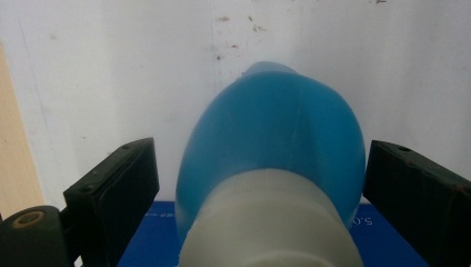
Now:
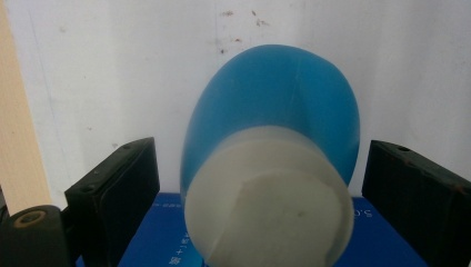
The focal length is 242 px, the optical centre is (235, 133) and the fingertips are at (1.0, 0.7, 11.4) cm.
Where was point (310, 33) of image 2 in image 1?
[308, 39]
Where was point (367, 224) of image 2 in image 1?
[368, 232]
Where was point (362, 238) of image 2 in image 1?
[364, 246]
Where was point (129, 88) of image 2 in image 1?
[124, 95]
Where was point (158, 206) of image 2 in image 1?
[154, 216]
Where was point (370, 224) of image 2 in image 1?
[371, 231]
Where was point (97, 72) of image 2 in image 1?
[90, 80]
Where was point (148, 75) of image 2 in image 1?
[143, 81]
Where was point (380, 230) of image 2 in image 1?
[382, 238]
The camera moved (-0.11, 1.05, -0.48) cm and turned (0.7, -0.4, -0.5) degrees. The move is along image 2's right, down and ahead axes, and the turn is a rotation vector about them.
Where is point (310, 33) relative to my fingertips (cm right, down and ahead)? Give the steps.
In image 1: (308, 39)
Lens distortion: small
With the camera's turn undone = (308, 39) rotated by (-0.7, 0.4, 0.5) degrees = (310, 43)
Parallax in y = 43 − 33 = 10 px
Pixels from centre = 43 − 133 = -90 px
Depth = (focal length × move down − pixels from centre × move ahead) ÷ parallax = (242 × 1.05 − (-90) × (-0.48)) ÷ 10 = (254.1 − 43.2) ÷ 10 = 210.9 ÷ 10 = 21.1 cm
Right of the camera = (x − centre x) × depth ÷ focal length = (310 − 235) × 21.1 ÷ 242 = 6.5 cm
Down from the camera = (y − centre y) × depth ÷ focal length = (33 − 133) × 21.1 ÷ 242 = -8.7 cm
Offset = (right, down, depth) − fingertips = (6.5, -8.7, 21.1) − (1.0, 0.7, 11.4) = (5.5, -9.4, 9.7) cm
Between the fingers? no
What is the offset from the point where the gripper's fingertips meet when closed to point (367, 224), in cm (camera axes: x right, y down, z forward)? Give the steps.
In image 1: (368, 232)
Lens distortion: small
With the camera's turn undone = (368, 232) rotated by (-0.7, 0.4, 0.5) degrees = (370, 237)
Parallax in y = 237 − 224 = 13 px
Pixels from centre = 237 − 133 = 104 px
Depth = (focal length × move down − pixels from centre × move ahead) ÷ parallax = (242 × 1.05 − 104 × (-0.48)) ÷ 13 = (254.1 − (-49.92)) ÷ 13 = 304.02 ÷ 13 = 23.4 cm
Right of the camera = (x − centre x) × depth ÷ focal length = (367 − 235) × 23.4 ÷ 242 = 12.8 cm
Down from the camera = (y − centre y) × depth ÷ focal length = (224 − 133) × 23.4 ÷ 242 = 8.8 cm
Offset = (right, down, depth) − fingertips = (12.8, 8.8, 23.4) − (1.0, 0.7, 11.4) = (11.8, 8.1, 12.0) cm
Between the fingers? no
